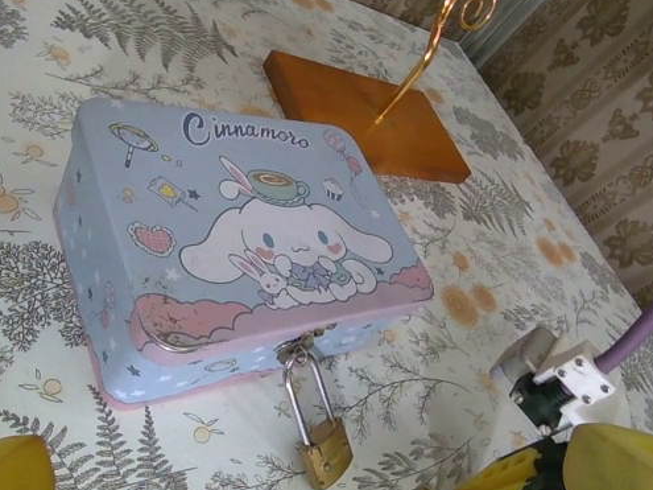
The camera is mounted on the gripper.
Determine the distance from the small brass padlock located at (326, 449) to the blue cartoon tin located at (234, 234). Around 120mm, point to point.
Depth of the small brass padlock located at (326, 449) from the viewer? Somewhere near 259mm.
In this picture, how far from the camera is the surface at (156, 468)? It's about 226mm away.
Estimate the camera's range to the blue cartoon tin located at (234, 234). Looks like 232mm.
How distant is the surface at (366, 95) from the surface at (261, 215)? Roughly 305mm in a straight line.
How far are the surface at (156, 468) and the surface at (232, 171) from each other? Estimated: 145mm.
